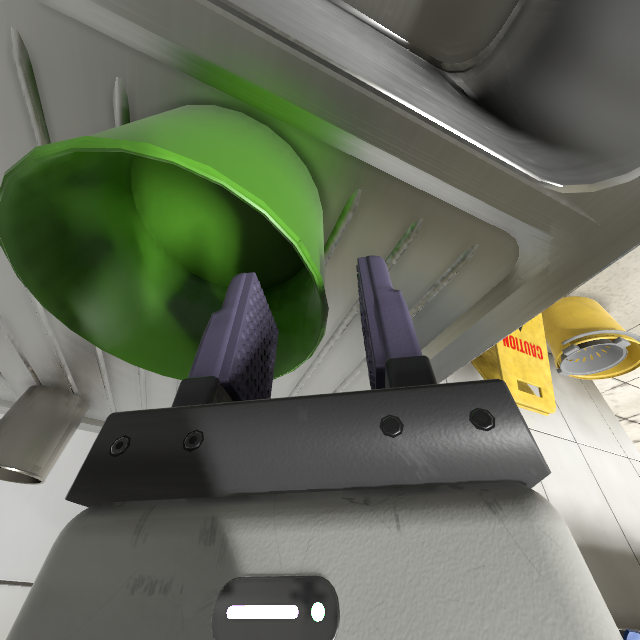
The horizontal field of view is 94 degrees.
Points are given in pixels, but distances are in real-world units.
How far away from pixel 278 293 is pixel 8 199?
5.75 inches

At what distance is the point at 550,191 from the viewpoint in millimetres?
166

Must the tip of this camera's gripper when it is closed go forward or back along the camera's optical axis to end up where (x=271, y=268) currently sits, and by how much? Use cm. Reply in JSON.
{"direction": "forward", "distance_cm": 9.1}

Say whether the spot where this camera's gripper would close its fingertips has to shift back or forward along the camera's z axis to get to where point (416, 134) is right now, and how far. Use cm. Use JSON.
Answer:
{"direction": "forward", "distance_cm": 1.9}

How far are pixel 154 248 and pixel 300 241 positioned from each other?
152 mm

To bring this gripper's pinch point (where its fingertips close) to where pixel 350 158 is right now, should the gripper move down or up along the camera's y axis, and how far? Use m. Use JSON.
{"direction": "up", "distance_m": 0.082}

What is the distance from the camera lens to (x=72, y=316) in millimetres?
156

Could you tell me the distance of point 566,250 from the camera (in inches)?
7.54

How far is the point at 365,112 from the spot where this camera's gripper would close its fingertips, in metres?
0.097

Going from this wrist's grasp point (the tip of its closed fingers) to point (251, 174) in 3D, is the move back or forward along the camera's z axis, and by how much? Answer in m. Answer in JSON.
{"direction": "back", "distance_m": 0.022}

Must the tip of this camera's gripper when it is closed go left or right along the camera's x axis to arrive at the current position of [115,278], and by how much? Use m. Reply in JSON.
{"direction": "left", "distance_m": 0.122}

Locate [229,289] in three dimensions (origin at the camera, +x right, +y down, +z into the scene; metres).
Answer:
(-0.035, -0.012, 0.113)

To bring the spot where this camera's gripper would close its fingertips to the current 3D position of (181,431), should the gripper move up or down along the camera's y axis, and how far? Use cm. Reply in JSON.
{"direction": "down", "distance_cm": 3.5}

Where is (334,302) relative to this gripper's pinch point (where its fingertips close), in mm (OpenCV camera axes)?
(15, -5, 118)

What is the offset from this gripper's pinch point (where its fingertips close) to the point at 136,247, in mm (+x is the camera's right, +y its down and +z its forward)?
(-119, -39, 65)

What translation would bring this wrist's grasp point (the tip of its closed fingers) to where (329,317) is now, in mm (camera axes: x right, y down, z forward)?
(11, 7, 132)

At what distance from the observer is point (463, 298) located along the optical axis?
0.236 metres

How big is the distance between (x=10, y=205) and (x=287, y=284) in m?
0.148

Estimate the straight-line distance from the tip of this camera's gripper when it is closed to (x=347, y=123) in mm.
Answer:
93

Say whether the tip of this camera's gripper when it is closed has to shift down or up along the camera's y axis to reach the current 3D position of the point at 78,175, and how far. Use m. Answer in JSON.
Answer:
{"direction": "up", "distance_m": 0.056}
